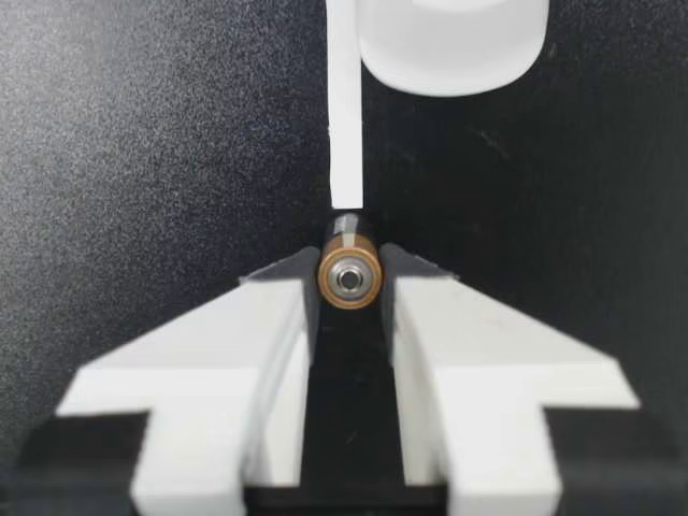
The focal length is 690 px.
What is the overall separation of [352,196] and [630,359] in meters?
0.093

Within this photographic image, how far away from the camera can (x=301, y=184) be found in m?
0.189

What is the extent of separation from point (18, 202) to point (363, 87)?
101 millimetres

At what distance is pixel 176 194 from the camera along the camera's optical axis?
7.47 inches

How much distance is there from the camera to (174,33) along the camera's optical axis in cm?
18.1

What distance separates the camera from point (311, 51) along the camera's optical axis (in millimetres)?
181

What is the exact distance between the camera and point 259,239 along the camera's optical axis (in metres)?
0.192

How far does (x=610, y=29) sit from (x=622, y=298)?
0.240 ft

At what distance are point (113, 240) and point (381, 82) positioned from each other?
0.086 metres

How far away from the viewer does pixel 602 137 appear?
18.4 cm

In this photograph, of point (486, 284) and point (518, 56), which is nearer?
point (518, 56)

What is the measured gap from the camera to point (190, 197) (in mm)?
190

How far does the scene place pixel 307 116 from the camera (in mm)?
185

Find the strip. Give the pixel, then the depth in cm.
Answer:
[344,106], 18.4 cm

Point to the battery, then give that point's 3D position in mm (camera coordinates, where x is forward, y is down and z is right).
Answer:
[350, 278], at (135, 2, 2)

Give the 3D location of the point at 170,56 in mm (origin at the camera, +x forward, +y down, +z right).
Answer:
(182, -56, -45)

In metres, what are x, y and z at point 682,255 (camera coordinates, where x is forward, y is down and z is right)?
(0.191, -0.004, 0.095)
